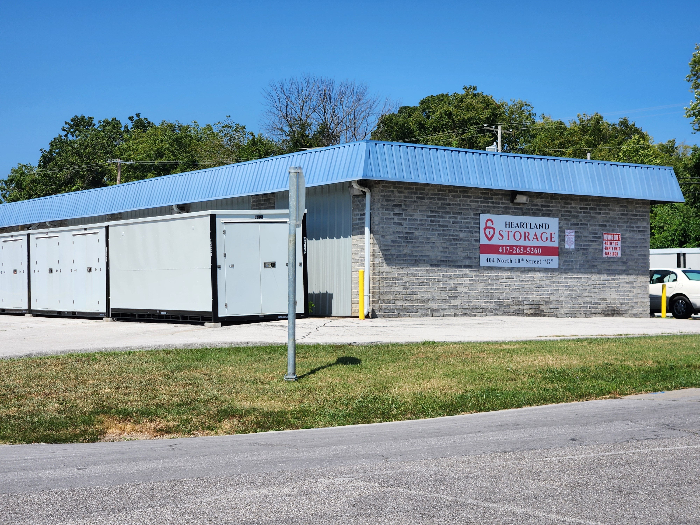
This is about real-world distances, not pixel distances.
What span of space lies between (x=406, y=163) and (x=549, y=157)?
186 inches

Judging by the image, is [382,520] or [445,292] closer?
[382,520]

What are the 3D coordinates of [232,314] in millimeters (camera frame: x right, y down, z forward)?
(-2841, 1267, 17672)

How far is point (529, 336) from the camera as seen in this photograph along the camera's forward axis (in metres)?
15.7

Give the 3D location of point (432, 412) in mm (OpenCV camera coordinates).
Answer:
(987, 1790, 8703)

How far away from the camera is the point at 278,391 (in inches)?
383

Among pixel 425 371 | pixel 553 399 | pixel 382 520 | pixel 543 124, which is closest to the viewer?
pixel 382 520

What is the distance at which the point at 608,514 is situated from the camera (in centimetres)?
473

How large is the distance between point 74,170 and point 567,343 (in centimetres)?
6570

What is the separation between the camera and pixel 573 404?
9141mm

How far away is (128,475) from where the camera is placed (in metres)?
5.85

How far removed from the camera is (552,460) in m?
6.15

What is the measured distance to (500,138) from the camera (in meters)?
49.8

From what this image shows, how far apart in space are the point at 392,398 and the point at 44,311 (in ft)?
57.9

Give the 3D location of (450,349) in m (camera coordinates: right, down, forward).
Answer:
(1.80, 1.56, 13.11)

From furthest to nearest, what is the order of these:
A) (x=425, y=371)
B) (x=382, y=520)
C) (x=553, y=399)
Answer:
(x=425, y=371), (x=553, y=399), (x=382, y=520)

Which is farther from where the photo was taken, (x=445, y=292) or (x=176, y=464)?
(x=445, y=292)

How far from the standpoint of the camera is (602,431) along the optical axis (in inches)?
289

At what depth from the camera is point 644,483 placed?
5398 mm

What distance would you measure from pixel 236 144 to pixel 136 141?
12.7 m

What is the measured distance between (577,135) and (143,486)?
65698mm

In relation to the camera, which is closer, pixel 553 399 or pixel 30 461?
pixel 30 461

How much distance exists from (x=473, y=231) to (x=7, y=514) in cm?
1744
